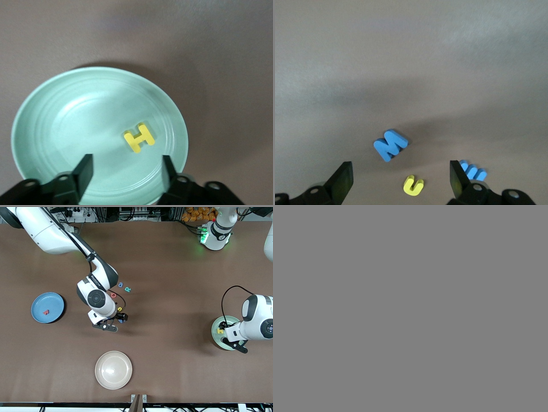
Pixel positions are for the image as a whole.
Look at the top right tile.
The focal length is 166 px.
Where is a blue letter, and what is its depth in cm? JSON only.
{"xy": [391, 144], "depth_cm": 20.9}
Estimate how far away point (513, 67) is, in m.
0.189
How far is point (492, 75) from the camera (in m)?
0.191
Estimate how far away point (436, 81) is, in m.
0.195
